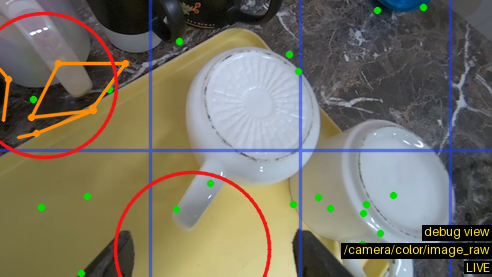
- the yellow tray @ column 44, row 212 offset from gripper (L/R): left 5.4 in
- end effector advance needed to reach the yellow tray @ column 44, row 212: 2.5 in
